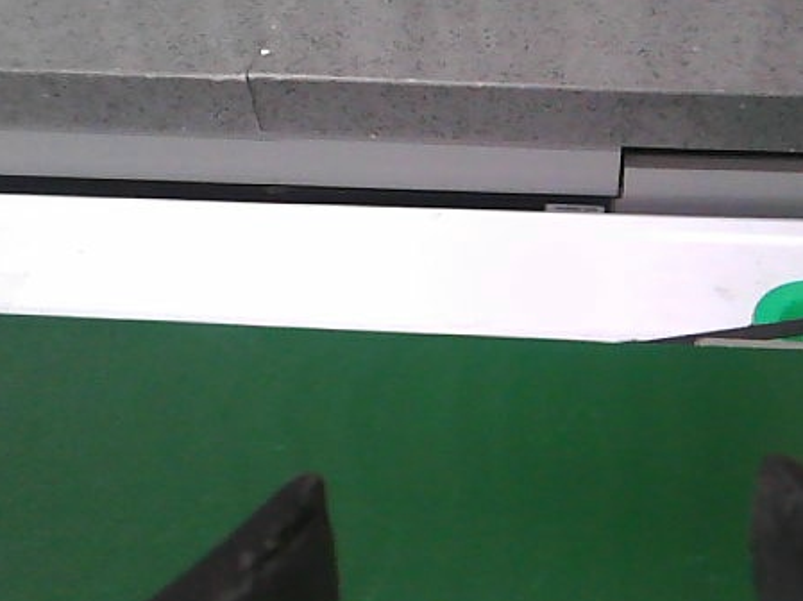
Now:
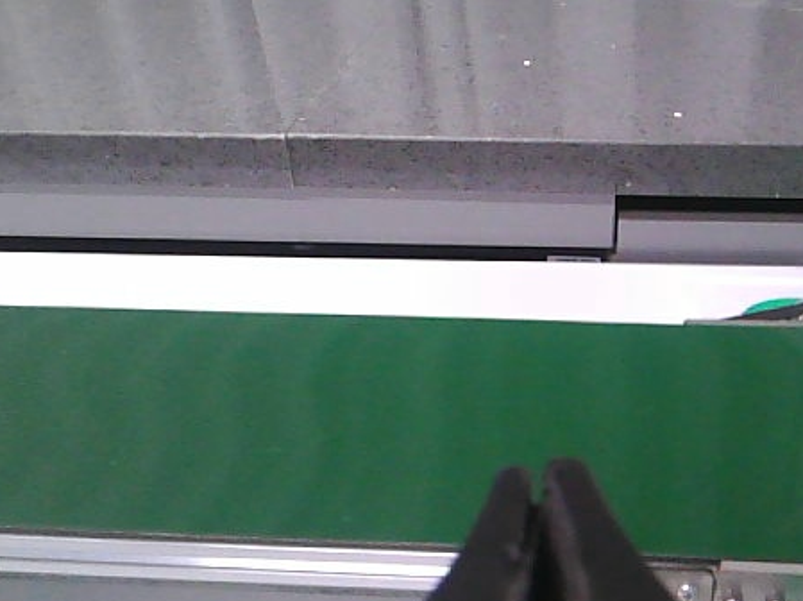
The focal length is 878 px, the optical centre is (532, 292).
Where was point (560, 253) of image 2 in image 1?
[560, 201]
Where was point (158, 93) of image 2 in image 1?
[99, 9]
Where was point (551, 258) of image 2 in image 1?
[550, 207]
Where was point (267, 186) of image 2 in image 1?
[230, 130]
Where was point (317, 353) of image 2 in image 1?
[289, 383]
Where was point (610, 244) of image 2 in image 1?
[615, 191]
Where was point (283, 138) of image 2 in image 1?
[243, 79]
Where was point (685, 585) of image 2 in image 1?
out of view
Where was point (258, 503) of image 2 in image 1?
hidden
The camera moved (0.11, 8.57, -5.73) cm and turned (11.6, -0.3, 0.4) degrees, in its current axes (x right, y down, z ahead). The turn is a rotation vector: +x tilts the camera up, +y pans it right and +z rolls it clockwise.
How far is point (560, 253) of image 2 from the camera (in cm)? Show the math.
Match in image 1: (560, 201)
Lens distortion: small
Without the rotation = (560, 201) rotated by (-11.6, 0.3, -0.4) degrees = (565, 379)
Parallax in y = 379 - 253 = 126 px
Pixels from centre = 379 - 292 = 87 px
Depth = (focal length × move down - pixels from centre × move ahead) / parallax = (878 × 8.57 - 87 × (-5.73)) / 126 = (7524.46 - (-498.51)) / 126 = 8022.97 / 126 = 63.7 cm
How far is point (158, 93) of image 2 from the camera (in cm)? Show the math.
Match in image 1: (99, 9)
Lens distortion: small
Without the rotation = (99, 9) rotated by (-11.6, 0.3, -0.4) degrees = (122, 199)
Parallax in y = 199 - 93 = 106 px
Pixels from centre = 199 - 292 = -93 px
Depth = (focal length × move down - pixels from centre × move ahead) / parallax = (878 × 8.57 - (-93) × (-5.73)) / 106 = (7524.46 - 532.89) / 106 = 6991.57 / 106 = 66.0 cm
